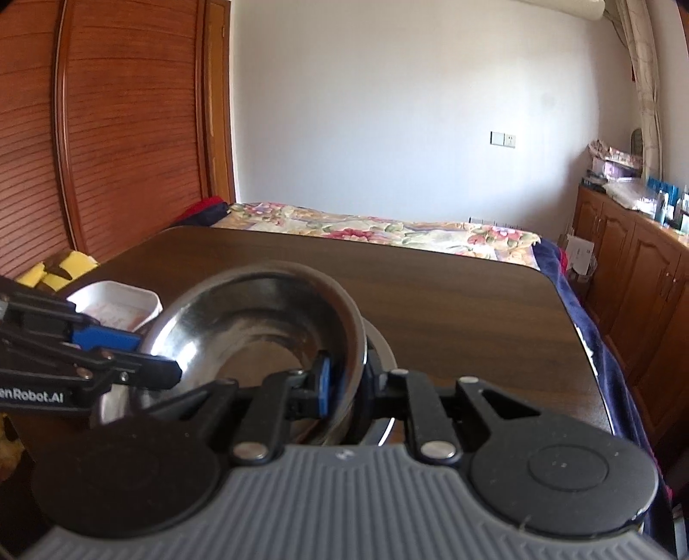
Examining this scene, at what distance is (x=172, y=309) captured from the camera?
6.69 inches

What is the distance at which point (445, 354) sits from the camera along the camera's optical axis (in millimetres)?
255

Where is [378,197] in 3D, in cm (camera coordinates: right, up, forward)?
(21.0, 57.5, 207.7)

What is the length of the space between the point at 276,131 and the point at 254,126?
18.8cm

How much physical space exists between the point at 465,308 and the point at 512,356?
0.263 ft

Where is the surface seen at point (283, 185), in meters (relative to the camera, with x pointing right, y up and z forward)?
(-0.457, 0.720, 2.220)

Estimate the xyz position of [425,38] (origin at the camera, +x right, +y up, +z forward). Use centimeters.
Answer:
(48.7, 151.8, 149.9)

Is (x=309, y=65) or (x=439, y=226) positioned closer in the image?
(x=439, y=226)

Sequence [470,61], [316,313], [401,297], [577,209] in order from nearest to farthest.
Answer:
[316,313]
[401,297]
[470,61]
[577,209]

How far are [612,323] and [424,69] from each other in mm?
1780

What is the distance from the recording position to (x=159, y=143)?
3.241 feet

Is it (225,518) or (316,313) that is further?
(316,313)

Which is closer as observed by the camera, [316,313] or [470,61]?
[316,313]

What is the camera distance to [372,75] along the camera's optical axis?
5.599 feet

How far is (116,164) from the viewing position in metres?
0.82

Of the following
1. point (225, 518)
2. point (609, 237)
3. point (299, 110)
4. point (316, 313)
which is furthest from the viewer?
point (299, 110)

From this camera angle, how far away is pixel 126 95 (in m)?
0.76

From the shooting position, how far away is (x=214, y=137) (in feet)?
6.35

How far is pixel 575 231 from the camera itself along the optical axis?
1.68 m

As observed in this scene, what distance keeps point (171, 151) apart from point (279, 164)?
116.7 cm

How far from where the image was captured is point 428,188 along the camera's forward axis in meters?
1.95

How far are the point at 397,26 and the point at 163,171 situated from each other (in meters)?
1.63

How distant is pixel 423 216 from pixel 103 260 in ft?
5.98
